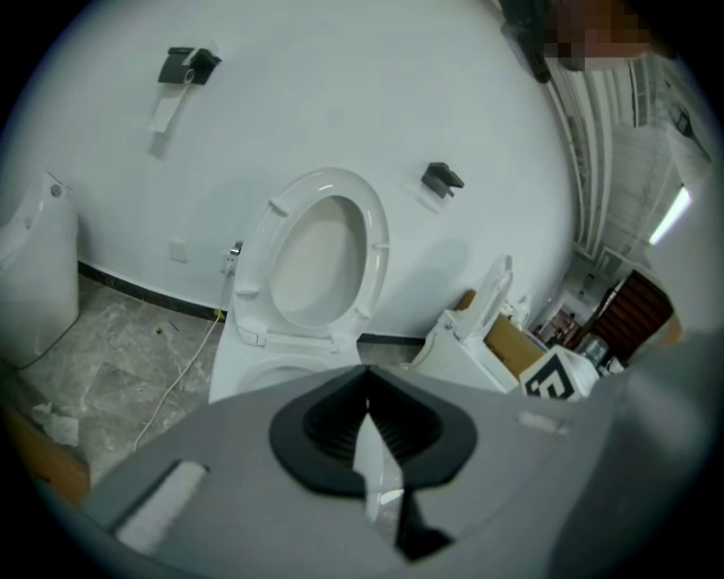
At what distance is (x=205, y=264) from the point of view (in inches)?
23.16

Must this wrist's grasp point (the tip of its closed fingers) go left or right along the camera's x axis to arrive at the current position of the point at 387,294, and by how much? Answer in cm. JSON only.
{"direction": "right", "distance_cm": 14.3}

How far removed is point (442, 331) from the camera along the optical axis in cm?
91.5

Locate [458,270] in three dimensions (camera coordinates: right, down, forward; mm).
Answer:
(685, -96, 1115)

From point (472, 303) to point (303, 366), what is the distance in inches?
33.88

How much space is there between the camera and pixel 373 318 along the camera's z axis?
108.0cm

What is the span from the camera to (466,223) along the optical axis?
0.921 metres

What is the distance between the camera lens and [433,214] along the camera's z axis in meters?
0.821

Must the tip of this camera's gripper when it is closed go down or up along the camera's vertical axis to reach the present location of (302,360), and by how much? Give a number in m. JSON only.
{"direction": "down", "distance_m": 0.151}

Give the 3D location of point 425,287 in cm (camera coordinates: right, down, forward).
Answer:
(42.2, 2.3, 109.1)

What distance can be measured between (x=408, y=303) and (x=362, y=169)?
840 millimetres

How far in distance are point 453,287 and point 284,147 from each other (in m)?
1.304

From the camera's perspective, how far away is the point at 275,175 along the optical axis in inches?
20.83

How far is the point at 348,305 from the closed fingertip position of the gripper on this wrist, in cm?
33.3

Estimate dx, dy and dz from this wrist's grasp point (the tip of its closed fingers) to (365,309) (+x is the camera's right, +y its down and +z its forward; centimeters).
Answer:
(0.2, 1.6, 36.0)

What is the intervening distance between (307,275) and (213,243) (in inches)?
20.21

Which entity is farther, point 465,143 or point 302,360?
point 465,143

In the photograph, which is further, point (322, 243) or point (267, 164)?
point (267, 164)

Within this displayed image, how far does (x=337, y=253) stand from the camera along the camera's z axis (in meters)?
0.442

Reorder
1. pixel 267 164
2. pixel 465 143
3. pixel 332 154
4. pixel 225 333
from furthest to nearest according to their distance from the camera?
pixel 465 143
pixel 332 154
pixel 267 164
pixel 225 333

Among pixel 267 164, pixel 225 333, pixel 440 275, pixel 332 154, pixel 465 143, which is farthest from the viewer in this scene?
pixel 440 275

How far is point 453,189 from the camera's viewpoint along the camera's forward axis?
77.5 centimetres

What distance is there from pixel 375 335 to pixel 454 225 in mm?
883

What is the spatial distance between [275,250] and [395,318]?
3.177ft

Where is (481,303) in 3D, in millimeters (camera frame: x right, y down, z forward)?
(626, 102, 788)

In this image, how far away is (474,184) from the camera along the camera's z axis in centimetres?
79.4
